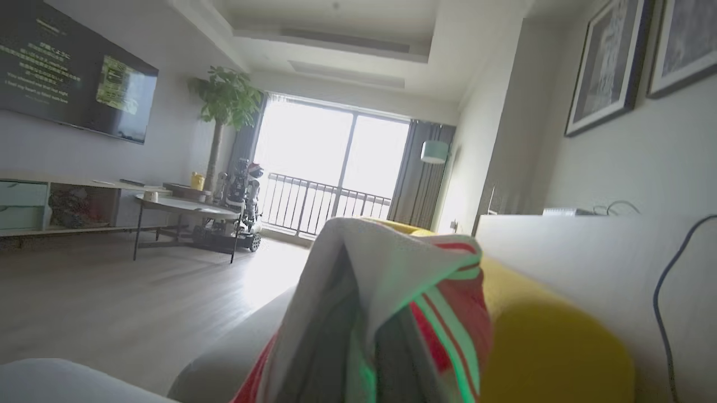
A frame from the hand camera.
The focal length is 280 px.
- the camera and the surface at x=154, y=277 more than 3 m apart?
(1) Yes
(2) No
- 2
- the surface at x=360, y=153 further than 2.8 m from cam
(1) No
(2) Yes
- 2
- Could you estimate how far the surface at x=196, y=298 is from the camera?
(1) 5.08 m
(2) 1.72 m
(3) 1.00 m
(4) 2.95 m
- 2
- Tell me if the surface at x=445, y=95 is nearer to the camera than 2 m.
(1) No
(2) Yes
- 1
- The surface at x=543, y=229 from the surface at x=360, y=153, distance?
(1) 3.37 m
(2) 2.01 m
- 1
- From the camera's viewpoint, is the surface at x=552, y=46 closer in than the surface at x=543, y=229?
(1) Yes
(2) No
- 2
- camera to the surface at x=410, y=99 distance pls
(1) 5.59 m
(2) 3.74 m
- 2
